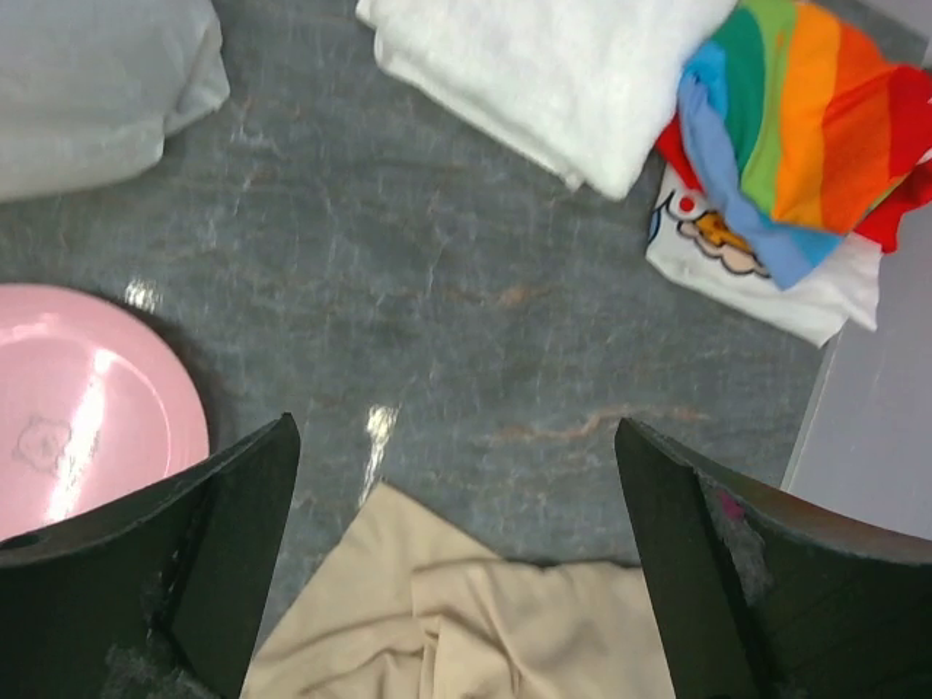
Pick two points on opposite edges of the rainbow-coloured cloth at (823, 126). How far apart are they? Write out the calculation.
Actual span ≈ 15.2 cm
Edges: (713, 38), (897, 185)
Span in the image = √((897 - 713)² + (185 - 38)²) = 236 px
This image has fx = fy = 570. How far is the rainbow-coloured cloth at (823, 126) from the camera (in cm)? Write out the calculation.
Depth = focal length · actual span / span in the image = 570 · 15.2 / 236 = 36.7 cm
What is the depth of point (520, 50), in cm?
36.5
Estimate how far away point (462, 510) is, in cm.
41.2
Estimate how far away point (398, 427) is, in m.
0.400
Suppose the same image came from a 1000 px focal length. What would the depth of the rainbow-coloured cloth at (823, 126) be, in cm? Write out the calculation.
Depth = focal length · actual span / span in the image = 1000 · 15.2 / 236 = 64.4 cm
